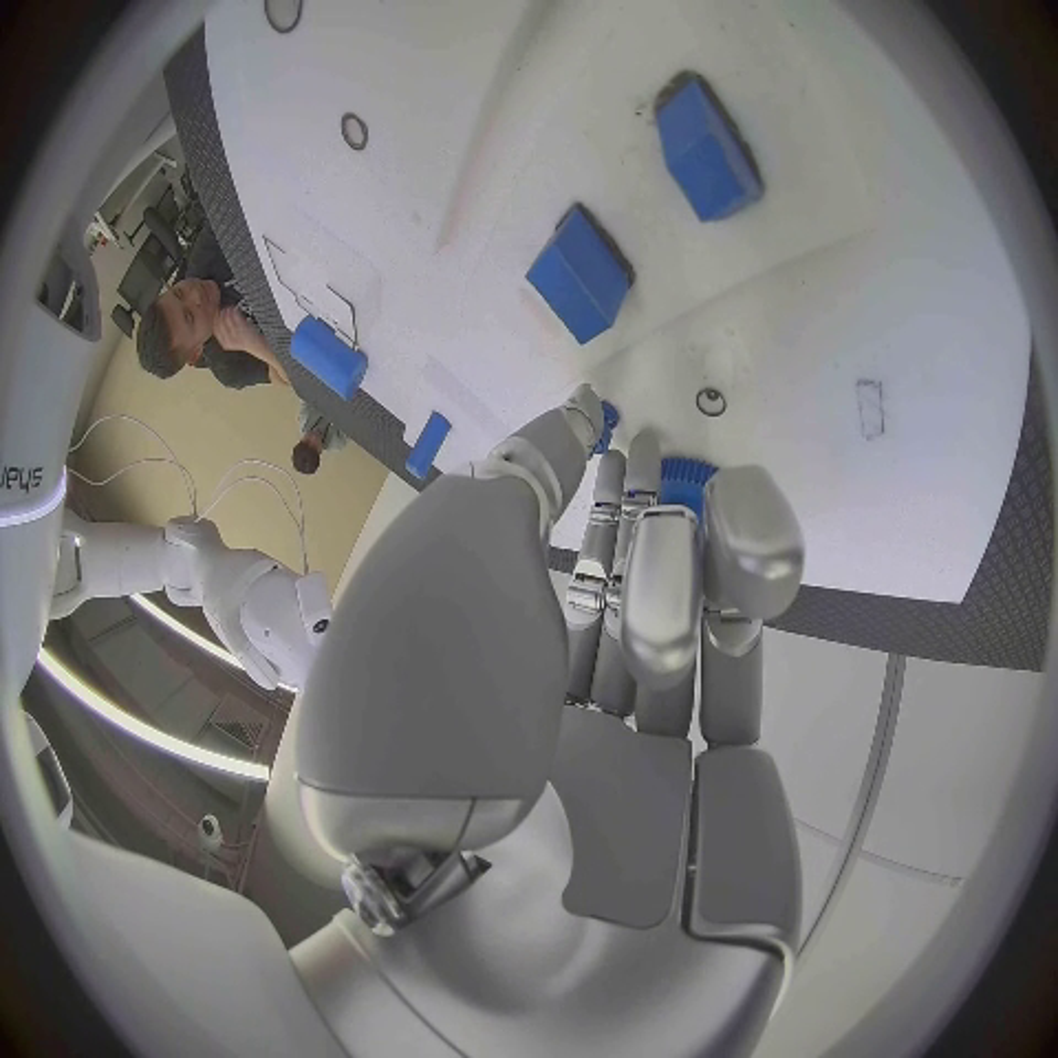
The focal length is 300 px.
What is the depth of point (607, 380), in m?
0.11
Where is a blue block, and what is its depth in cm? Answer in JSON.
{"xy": [585, 281], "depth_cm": 5.9}
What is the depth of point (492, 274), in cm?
8.9
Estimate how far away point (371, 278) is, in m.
0.11
